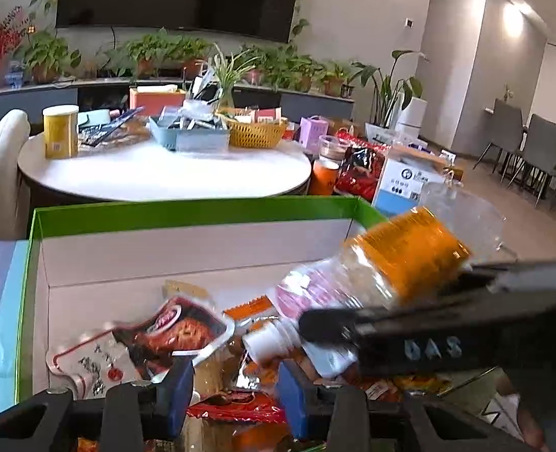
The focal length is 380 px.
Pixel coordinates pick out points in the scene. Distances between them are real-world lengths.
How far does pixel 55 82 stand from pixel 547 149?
4.17 m

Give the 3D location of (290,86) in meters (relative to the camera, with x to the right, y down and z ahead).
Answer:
(0.107, -0.987, 2.578)

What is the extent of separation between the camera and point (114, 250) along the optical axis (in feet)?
0.86

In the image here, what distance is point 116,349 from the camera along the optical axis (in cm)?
20.1

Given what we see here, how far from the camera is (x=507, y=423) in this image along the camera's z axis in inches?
8.67

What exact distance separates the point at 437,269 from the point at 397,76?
3.24 m

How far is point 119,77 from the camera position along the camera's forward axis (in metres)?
2.06

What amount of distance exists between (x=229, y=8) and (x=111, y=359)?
8.332ft

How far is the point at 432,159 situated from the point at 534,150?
345.2 cm

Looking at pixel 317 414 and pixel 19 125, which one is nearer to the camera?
pixel 317 414

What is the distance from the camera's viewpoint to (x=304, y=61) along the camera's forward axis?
8.352ft

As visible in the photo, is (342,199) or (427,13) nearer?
(342,199)

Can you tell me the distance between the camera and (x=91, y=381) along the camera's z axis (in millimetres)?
180

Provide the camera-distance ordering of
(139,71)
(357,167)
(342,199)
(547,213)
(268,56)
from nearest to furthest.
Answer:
(342,199) → (357,167) → (139,71) → (268,56) → (547,213)

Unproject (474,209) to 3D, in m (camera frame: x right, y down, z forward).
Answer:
(0.177, -0.020, 0.313)

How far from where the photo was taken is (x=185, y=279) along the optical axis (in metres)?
0.29

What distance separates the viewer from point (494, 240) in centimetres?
29.6

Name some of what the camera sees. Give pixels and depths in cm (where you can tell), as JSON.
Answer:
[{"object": "round white table", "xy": [166, 171], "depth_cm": 77.0}, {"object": "small white-capped bottle", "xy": [268, 341], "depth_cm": 19.0}, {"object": "small red packet", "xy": [233, 408]}, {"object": "red-and-white pouch", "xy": [151, 335], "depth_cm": 21.2}, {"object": "green box", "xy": [181, 206], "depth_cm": 27.4}, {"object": "orange packet", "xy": [401, 253]}]
